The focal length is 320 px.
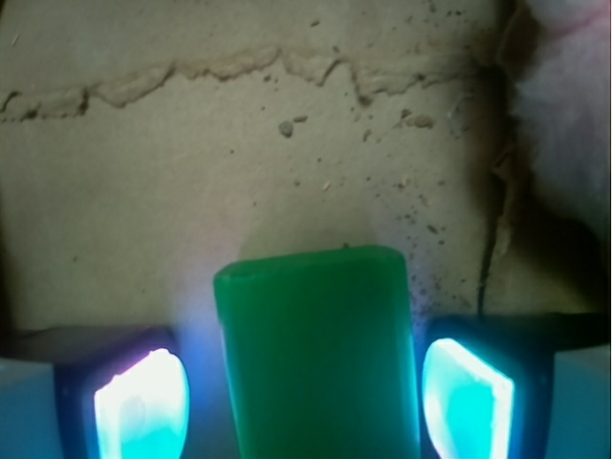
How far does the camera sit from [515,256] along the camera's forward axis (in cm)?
6.5

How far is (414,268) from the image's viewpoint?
6.4 centimetres

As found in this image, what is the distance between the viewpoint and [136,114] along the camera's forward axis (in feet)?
0.198

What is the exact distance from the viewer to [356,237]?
0.204 feet

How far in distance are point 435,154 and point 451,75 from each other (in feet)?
0.055

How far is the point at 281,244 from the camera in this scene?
2.42 inches

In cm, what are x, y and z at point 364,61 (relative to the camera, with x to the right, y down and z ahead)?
(1.5, -3.4, 6.1)

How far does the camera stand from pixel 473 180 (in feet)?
0.208

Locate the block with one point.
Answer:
(319,355)

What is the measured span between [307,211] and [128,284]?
0.038 meters

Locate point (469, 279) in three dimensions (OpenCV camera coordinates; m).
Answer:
(0.037, 0.009, 0.063)

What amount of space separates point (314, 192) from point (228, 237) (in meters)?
0.019

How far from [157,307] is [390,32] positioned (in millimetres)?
72

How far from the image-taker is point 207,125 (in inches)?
2.40

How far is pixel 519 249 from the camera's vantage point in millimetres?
65
